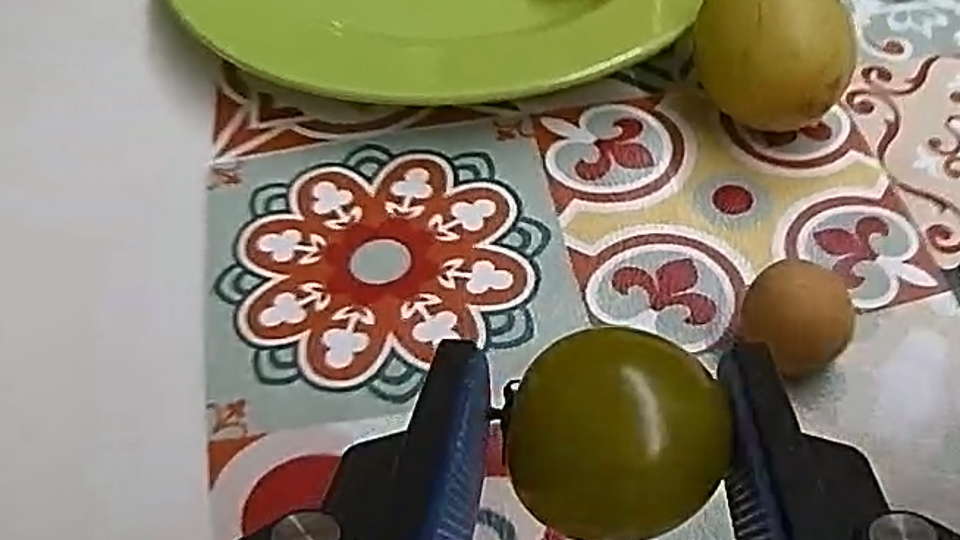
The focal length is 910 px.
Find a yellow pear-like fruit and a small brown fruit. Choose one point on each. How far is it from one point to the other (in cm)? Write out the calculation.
Yellow pear-like fruit: at (772, 47), depth ~ 24.7 cm
Small brown fruit: at (799, 314), depth ~ 20.3 cm
Difference in the image plane ~ 6.6 cm
Depth difference = 24.7 - 20.3 = 4.4 cm
Total distance = sqrt(difference in the image plane**2 + depth difference**2) = sqrt(6.6**2 + 4.4**2) = 7.9 cm
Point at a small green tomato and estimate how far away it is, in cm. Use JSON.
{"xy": [623, 438], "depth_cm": 10.4}
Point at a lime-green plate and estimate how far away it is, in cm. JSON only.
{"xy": [317, 9], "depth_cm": 29.7}
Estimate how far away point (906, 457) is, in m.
0.203
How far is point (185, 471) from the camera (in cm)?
18.9
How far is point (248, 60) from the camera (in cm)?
25.6
